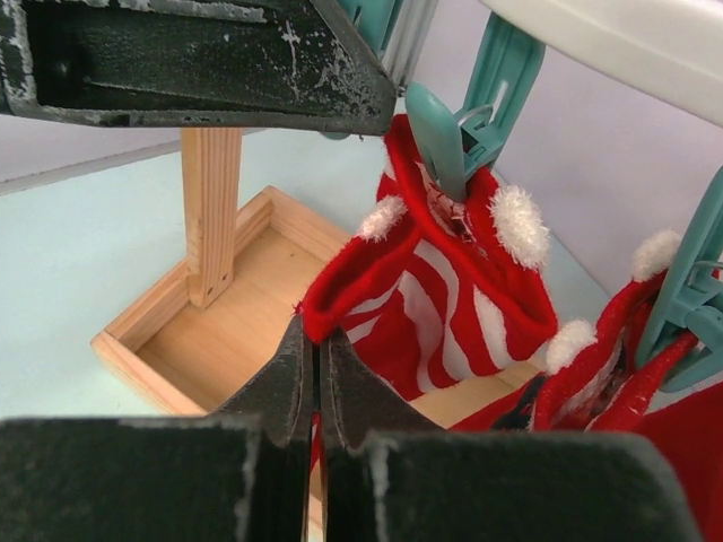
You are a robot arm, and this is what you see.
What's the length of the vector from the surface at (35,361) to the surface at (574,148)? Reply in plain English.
Around 593 millimetres.
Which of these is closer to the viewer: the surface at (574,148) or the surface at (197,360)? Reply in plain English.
The surface at (197,360).
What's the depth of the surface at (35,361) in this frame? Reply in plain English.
That's 408 millimetres.
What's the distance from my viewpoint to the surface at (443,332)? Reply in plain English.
It's 167 millimetres away.
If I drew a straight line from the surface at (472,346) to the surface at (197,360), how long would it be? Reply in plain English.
That's roughly 340 millimetres.
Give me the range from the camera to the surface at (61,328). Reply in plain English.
Approximately 430 millimetres.
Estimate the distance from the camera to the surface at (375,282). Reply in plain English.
134 millimetres or so.
